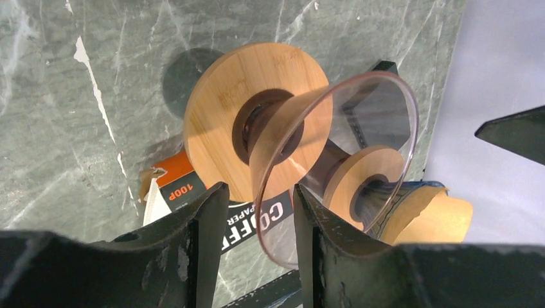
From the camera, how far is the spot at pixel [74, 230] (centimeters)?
29.7 centimeters
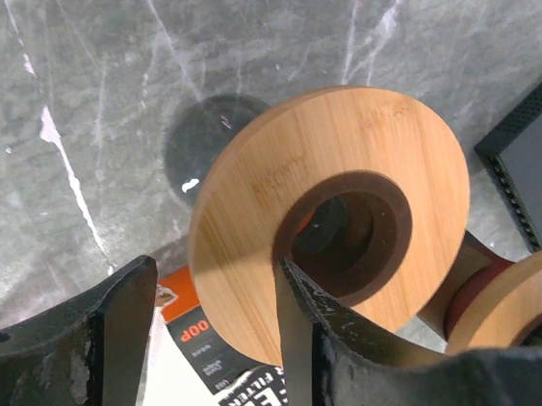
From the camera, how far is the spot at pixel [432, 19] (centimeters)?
30.9 centimeters
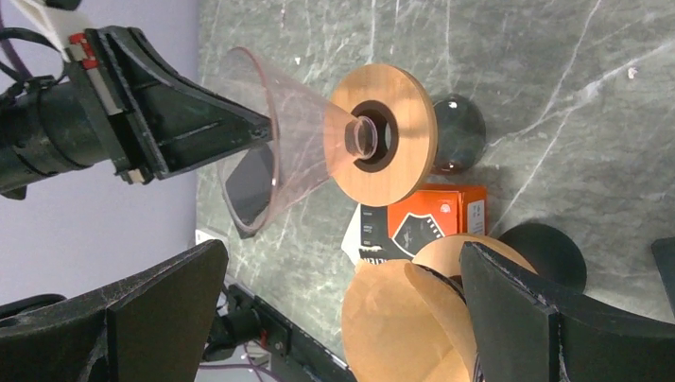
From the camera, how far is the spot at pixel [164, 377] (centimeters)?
10.4 centimeters
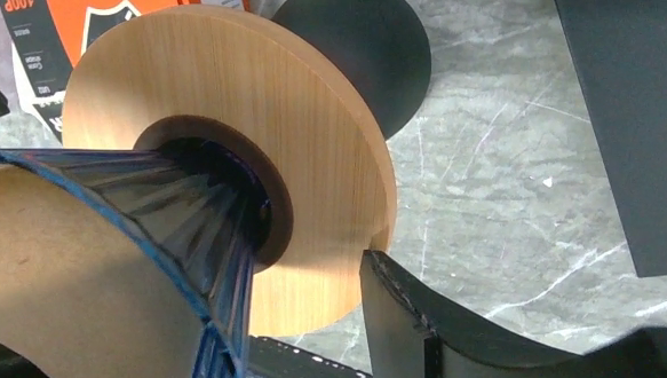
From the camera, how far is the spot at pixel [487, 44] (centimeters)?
24.8 centimeters
